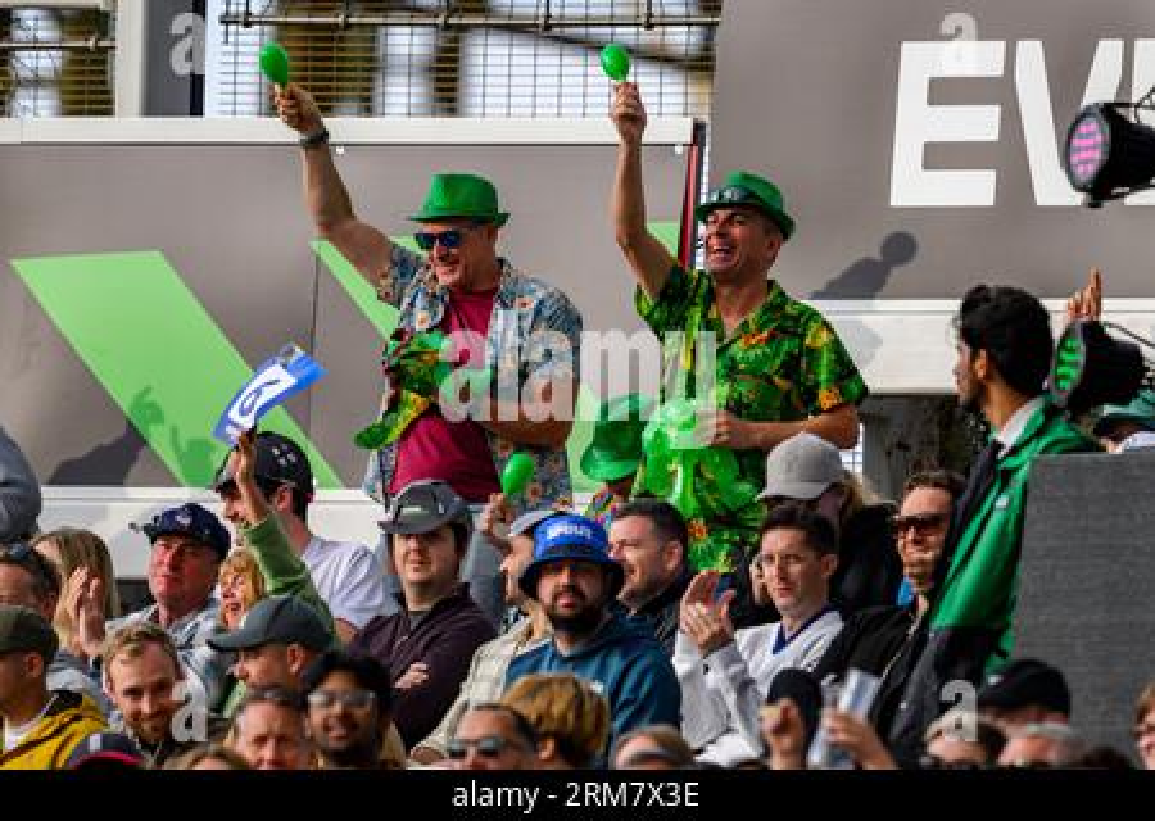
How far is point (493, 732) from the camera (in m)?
15.195
